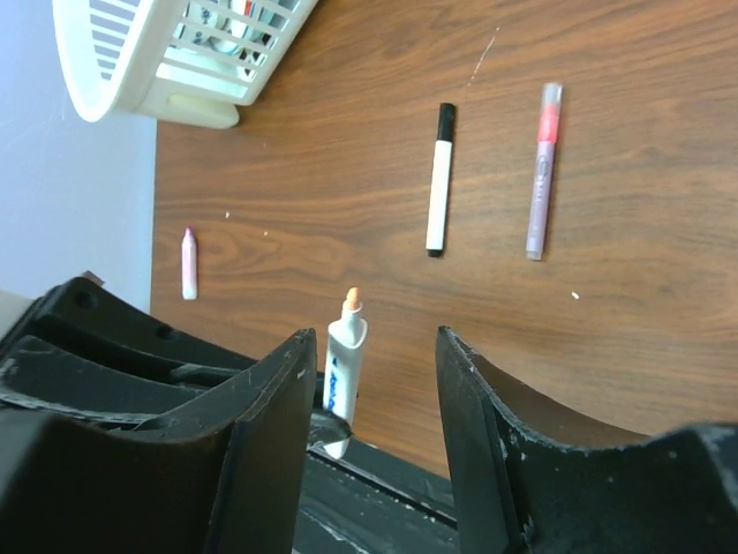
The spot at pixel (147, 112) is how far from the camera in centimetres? approximately 46.9 centimeters
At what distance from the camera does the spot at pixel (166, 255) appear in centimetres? approximately 69.7 centimeters
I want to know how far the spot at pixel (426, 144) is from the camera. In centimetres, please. approximately 38.0 centimeters
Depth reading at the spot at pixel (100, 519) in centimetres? approximately 4.2 centimeters
